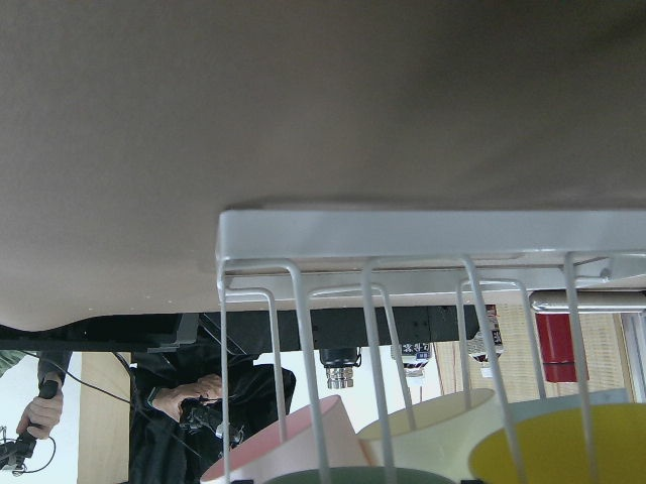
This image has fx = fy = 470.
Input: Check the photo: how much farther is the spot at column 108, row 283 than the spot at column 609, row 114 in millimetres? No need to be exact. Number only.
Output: 170
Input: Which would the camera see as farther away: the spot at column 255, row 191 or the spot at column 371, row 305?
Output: spot at column 371, row 305
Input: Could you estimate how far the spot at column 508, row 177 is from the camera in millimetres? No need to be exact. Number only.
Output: 126
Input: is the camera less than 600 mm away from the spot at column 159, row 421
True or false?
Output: False
